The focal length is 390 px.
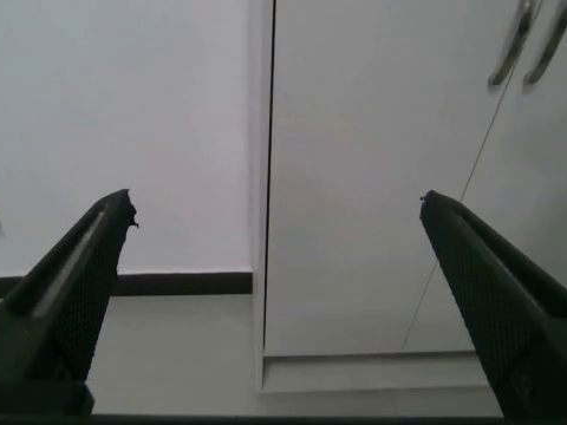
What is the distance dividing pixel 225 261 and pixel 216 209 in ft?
0.424

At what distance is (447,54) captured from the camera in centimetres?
35.2

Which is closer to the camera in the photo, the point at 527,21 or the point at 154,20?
the point at 527,21

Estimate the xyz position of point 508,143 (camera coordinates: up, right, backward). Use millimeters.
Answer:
(71, 230, -414)

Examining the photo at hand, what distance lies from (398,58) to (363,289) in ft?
0.980

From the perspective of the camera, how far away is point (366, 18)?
12.75 inches

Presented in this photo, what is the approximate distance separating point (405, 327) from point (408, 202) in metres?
0.245

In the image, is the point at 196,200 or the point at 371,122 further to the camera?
the point at 196,200

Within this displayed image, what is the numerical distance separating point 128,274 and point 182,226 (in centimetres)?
16.6

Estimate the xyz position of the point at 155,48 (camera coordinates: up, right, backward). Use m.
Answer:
(0.238, -0.187, -0.543)

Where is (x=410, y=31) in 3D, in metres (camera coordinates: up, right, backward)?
(0.154, 0.107, -0.336)

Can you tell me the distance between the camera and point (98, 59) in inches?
21.26

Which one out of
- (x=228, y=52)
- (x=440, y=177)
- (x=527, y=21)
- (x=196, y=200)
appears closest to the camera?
(x=527, y=21)

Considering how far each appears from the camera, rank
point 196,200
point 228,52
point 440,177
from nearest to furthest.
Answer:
point 440,177 < point 228,52 < point 196,200

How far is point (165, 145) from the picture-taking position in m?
0.622

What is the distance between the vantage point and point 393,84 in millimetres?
361

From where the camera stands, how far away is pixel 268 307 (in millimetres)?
525

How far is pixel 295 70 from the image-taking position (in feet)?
1.111

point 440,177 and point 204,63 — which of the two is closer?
point 440,177

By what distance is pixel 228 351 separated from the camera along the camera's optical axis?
72.4cm

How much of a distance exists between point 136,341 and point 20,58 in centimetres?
52.5

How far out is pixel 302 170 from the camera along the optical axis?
1.310ft

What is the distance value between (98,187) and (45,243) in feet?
0.592
